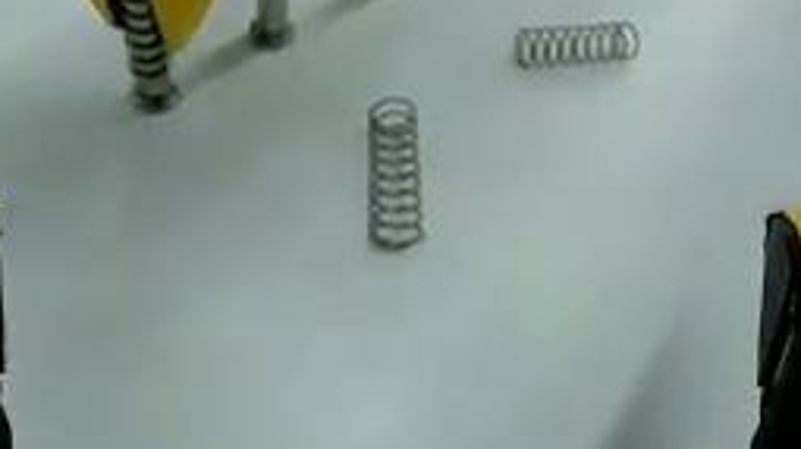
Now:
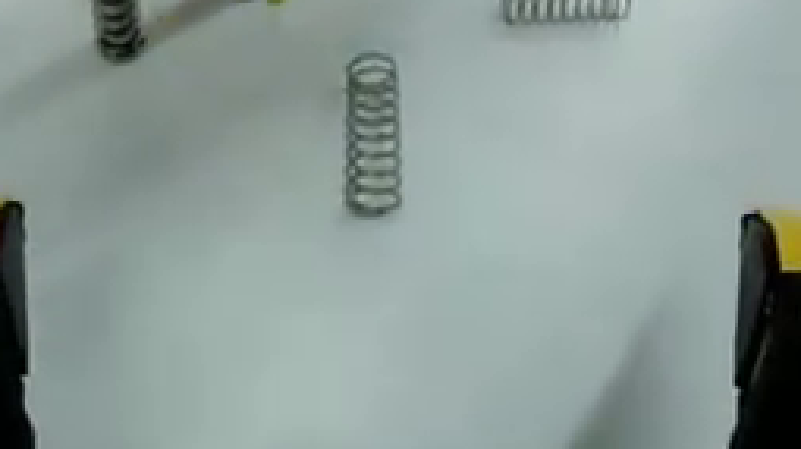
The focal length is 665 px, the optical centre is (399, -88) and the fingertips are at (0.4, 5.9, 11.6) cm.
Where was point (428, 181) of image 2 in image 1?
[449, 216]
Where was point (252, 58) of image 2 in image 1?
[278, 104]
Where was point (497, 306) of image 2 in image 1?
[518, 329]
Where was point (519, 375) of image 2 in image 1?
[542, 392]
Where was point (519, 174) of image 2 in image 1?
[535, 207]
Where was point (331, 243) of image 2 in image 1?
[356, 276]
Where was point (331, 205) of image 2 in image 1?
[355, 241]
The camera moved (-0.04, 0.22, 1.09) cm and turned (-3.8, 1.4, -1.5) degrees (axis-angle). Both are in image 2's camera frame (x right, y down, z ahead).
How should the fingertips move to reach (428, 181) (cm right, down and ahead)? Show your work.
In image 1: (449, 216)
Lens distortion: too large to triangulate
Depth ≈ 18.1 cm
Right of the camera ≈ 0.8 cm
Down from the camera ≈ 7.8 cm
Offset = (right, down, depth) − fingertips = (0.8, 7.8, 18.1) − (0.4, 5.9, 11.6) = (0.4, 1.9, 6.5) cm
Between the fingers? no
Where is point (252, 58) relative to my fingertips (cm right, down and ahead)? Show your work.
In image 1: (278, 104)
Lens distortion: small
With the camera's turn undone = (278, 104) rotated by (3.8, -1.4, 1.5) degrees = (259, 54)
Disparity in x = 259 − 252 = 7 px, too small to triangulate
Depth ≈ 20.9 cm
Right of the camera ≈ -4.8 cm
Down from the camera ≈ 4.7 cm
Offset = (right, down, depth) − fingertips = (-4.8, 4.7, 20.9) − (0.4, 5.9, 11.6) = (-5.2, -1.2, 9.3) cm
Between the fingers? no
